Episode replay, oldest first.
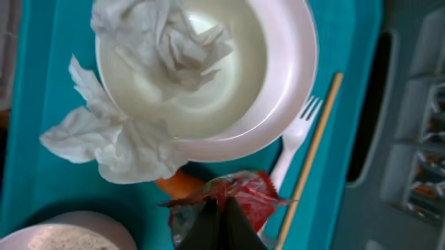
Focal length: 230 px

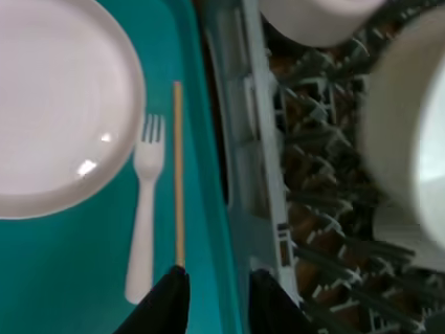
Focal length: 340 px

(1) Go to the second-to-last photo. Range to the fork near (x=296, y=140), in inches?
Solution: 8.7 inches from the camera.
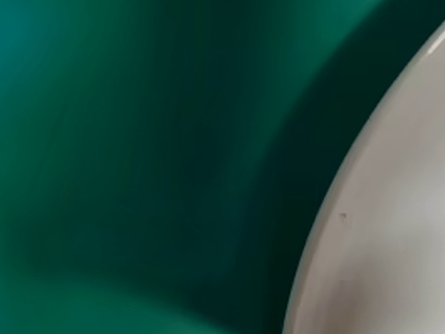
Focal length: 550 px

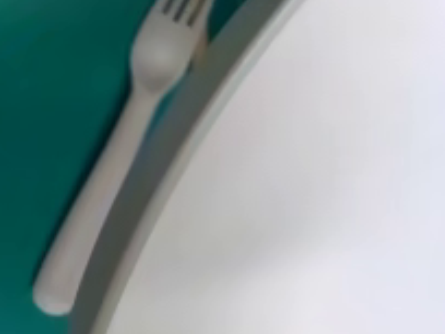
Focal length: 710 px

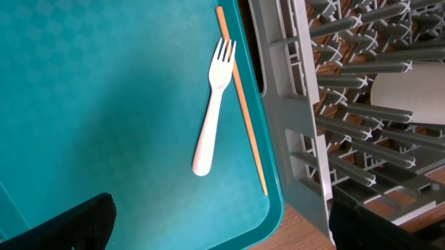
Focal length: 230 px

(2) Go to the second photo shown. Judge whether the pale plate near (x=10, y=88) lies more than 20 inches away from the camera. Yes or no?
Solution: no
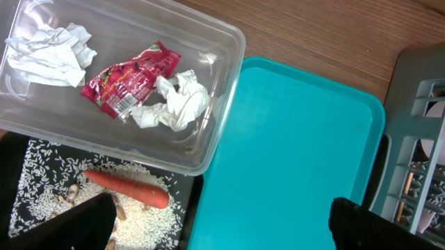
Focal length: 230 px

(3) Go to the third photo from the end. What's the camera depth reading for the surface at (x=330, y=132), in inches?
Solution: 4.0 inches.
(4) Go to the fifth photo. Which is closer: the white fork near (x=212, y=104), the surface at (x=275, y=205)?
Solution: It's the white fork near (x=212, y=104).
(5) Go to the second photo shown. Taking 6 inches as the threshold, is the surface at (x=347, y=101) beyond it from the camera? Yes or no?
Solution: yes
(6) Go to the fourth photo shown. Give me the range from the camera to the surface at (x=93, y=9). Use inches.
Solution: I'd say 11.6 inches.
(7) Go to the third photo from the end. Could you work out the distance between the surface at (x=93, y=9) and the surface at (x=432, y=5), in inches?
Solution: That's roughly 8.3 inches.
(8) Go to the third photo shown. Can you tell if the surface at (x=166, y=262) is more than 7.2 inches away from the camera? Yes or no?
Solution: no
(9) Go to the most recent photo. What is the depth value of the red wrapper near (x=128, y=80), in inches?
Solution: The red wrapper near (x=128, y=80) sits about 12.7 inches away.
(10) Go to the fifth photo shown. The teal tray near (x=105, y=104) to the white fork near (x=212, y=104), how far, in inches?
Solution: I'd say 4.5 inches.
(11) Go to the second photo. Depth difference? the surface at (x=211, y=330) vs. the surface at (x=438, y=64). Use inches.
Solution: Depth difference is 6.5 inches.
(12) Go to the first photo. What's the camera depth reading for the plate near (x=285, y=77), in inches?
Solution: The plate near (x=285, y=77) sits about 8.4 inches away.
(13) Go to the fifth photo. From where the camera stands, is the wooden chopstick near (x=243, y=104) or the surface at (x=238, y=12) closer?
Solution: Pretty sure it's the surface at (x=238, y=12).
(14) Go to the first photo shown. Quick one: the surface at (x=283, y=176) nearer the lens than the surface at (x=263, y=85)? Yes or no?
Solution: no
